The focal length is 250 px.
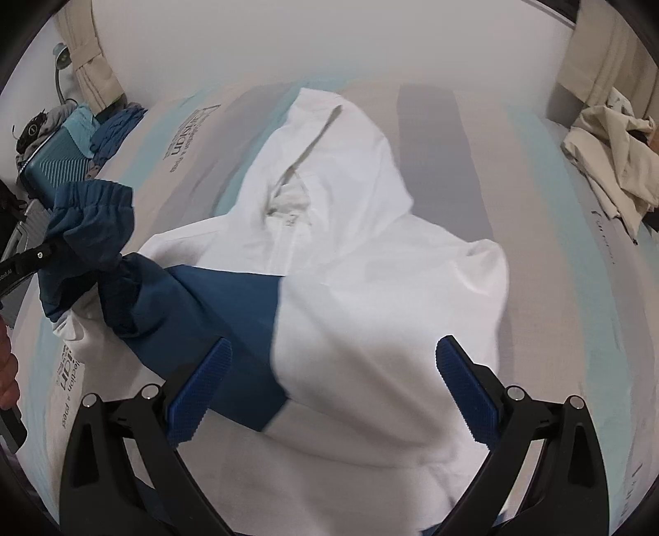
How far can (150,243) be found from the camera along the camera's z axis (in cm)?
30.8

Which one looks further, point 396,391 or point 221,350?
point 396,391

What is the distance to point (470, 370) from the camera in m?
0.079

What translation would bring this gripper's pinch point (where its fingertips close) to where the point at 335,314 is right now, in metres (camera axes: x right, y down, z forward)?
(-0.004, 0.005, 0.103)

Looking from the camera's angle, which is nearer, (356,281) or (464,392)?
(464,392)

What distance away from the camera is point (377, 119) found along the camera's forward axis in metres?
0.449

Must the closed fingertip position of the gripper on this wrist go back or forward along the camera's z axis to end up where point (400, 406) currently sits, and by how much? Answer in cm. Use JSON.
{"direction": "forward", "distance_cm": 4.0}

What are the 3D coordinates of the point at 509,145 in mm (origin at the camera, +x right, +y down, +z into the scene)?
(371, -267, 409)

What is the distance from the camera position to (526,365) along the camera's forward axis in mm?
218

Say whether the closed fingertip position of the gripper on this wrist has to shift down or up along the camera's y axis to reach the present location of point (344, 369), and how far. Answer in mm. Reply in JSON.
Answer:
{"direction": "down", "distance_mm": 42}

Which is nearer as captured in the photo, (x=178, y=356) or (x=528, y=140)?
(x=178, y=356)

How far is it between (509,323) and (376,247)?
189 millimetres

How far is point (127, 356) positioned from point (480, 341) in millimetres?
401

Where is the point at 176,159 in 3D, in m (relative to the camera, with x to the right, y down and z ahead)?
(-0.368, -0.249, 0.454)

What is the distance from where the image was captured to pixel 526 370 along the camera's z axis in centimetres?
21.5

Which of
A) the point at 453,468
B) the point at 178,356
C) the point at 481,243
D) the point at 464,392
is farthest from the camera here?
the point at 481,243

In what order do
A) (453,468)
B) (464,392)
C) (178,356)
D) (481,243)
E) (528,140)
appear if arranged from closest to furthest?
(464,392) → (453,468) → (178,356) → (481,243) → (528,140)

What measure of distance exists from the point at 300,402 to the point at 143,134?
877mm

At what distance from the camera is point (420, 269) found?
263 mm

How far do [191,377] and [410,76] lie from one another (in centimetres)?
78.0

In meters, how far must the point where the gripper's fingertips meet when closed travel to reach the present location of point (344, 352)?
0.075

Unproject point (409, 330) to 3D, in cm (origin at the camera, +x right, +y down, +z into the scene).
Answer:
(6.1, 5.3, 20.7)

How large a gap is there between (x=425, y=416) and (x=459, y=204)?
0.302m

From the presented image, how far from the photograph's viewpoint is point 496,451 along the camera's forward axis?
0.042 meters

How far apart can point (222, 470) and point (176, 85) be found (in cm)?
103.7

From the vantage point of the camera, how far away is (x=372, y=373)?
184 millimetres

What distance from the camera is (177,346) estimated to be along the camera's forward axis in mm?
226
